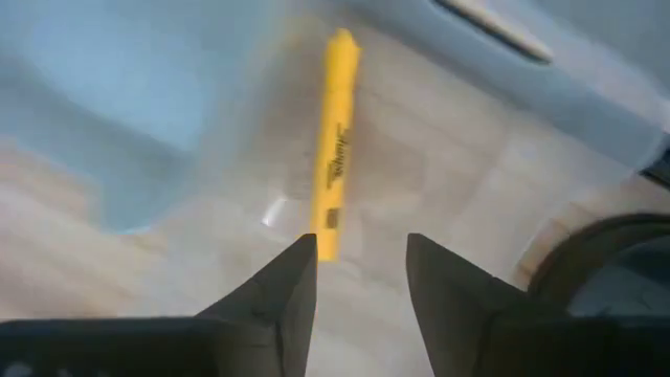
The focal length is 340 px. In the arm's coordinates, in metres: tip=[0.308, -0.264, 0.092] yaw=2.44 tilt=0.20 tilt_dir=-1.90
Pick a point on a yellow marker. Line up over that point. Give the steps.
Yellow marker: at (342, 52)
Spot straight below the gripper: (361, 192)
Gap right in the image ~ -0.011 m
Gap up in the image ~ 0.075 m
Image right, in the arm's axes = (cos(yaw), sin(yaw)) = (cos(2.44), sin(2.44)) = (-0.764, 0.645)
Image up, in the arm's axes = (-sin(yaw), cos(yaw)) = (-0.645, -0.764)
Move = gap right * image right + gap up * image up = -0.011 * (-0.764, 0.645) + 0.075 * (-0.645, -0.764) = (-0.040, -0.064) m
Goal = tip + move = (0.308, -0.264) + (-0.040, -0.064) = (0.268, -0.328) m
Distance to move = sqrt((-0.040)**2 + (-0.064)**2) = 0.075 m
Lined up before the move (within 0.02 m)? 0.075 >= 0.02, so no
